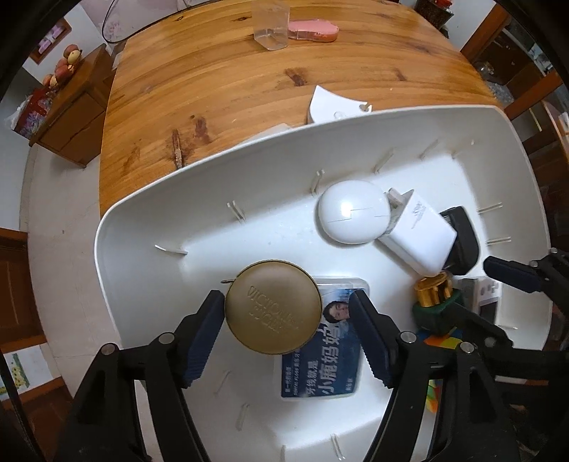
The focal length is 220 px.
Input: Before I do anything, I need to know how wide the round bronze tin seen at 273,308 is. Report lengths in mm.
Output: About 50mm.
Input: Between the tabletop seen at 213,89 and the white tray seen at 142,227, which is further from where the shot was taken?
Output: The tabletop.
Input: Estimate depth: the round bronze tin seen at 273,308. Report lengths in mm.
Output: About 107mm.
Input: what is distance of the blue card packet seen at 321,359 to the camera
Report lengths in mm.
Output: About 120mm.
